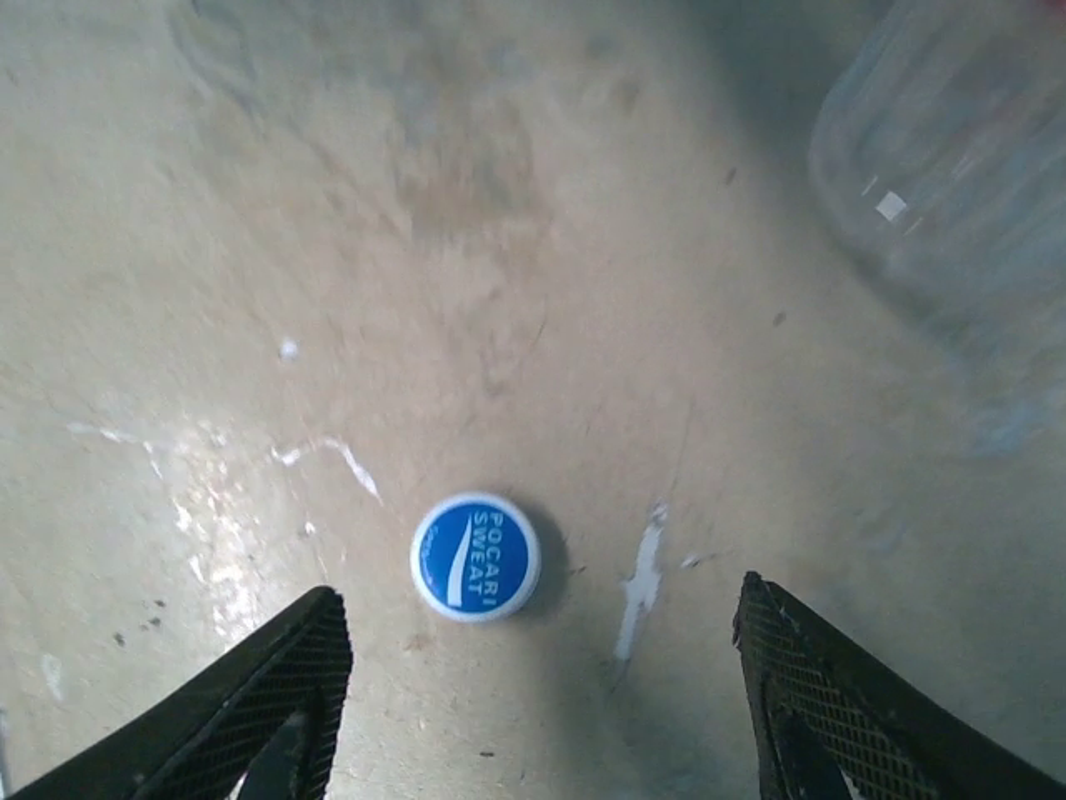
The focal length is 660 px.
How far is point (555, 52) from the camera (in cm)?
20.3
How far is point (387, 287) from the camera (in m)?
0.180
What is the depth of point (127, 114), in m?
0.196
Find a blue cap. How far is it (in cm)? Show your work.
Pixel: (478, 555)
Edge pixels: (412, 557), (540, 557)
Size in pixels = 540 − 412 = 128 px
Physical size ≈ 2.9 cm
Depth = focal length × physical size ÷ size in pixels = 660 × 2.9 ÷ 128 = 15.0 cm
